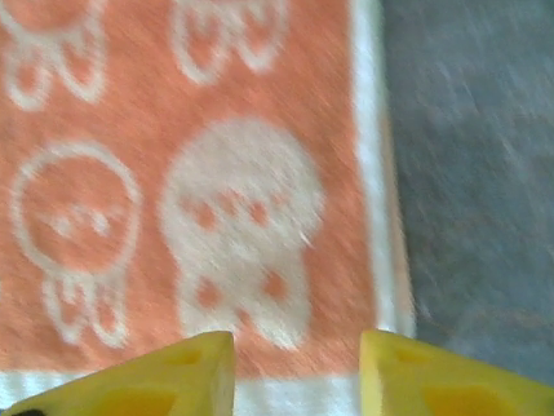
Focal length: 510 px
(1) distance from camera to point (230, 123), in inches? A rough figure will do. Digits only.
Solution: 6
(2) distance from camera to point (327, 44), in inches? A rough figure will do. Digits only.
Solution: 5
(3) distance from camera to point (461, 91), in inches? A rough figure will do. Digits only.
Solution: 5
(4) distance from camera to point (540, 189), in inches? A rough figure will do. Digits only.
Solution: 5
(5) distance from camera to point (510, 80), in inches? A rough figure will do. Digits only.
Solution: 5
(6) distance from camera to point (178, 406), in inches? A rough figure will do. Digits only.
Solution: 3
